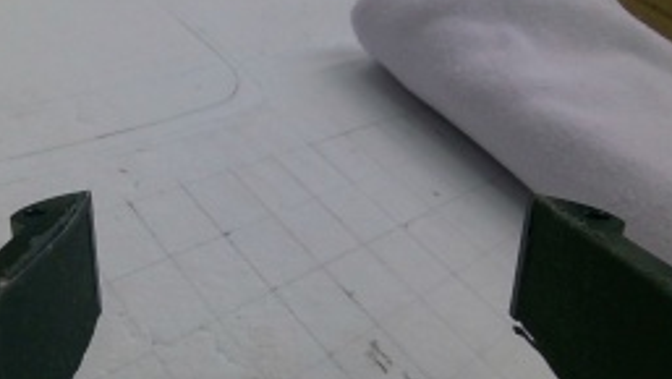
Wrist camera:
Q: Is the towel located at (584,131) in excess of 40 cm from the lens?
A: no
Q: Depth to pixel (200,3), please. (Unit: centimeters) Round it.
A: 28
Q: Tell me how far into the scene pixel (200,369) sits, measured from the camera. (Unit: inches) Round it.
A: 5
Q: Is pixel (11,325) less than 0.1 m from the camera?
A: yes
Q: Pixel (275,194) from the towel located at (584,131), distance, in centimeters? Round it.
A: 11
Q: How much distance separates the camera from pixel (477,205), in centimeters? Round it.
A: 23
